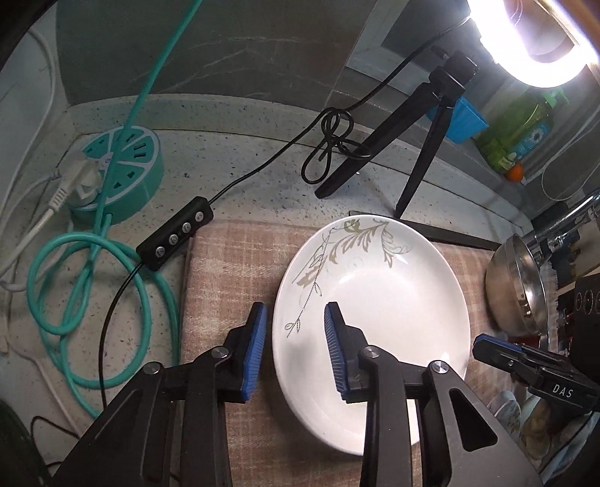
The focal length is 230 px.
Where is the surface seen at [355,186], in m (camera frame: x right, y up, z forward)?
(0.074, 0.078, 0.274)

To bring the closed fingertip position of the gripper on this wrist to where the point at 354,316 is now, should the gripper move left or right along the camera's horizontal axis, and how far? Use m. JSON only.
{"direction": "right", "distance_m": 0.044}

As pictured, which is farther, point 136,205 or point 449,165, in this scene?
point 449,165

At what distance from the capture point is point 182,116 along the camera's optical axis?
0.214 metres

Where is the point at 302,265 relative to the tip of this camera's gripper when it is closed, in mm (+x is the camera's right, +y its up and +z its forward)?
(4, 24, 17)

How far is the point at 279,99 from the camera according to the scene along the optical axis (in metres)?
0.225

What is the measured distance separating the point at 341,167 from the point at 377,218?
7.1 cm

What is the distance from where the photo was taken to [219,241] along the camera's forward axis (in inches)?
6.19

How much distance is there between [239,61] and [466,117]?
1.036ft

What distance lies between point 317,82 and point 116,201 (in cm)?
23.5

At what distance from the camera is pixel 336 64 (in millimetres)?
186

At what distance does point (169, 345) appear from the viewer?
0.144m

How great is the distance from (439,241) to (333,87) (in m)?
0.242

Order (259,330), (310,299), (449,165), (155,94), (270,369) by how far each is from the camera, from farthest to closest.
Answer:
(449,165), (155,94), (310,299), (270,369), (259,330)

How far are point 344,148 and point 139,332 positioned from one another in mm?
222

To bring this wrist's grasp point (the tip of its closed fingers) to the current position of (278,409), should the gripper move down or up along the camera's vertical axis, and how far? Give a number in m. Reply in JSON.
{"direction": "down", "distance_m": 0.068}

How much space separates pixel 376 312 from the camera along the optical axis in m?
0.172

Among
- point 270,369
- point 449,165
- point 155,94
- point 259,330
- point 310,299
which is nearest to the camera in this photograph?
point 259,330

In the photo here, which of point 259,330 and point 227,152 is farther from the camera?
point 227,152

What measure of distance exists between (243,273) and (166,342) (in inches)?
3.26

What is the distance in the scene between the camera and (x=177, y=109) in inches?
8.10

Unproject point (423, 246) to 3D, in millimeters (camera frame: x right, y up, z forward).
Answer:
(115, 2, 185)

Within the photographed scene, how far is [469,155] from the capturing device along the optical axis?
297 mm

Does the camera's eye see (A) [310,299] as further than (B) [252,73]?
No

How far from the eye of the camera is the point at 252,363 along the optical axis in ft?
0.260

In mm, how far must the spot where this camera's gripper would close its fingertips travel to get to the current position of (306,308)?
22

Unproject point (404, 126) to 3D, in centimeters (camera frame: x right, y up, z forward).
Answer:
(9.3, 10.7, 16.3)
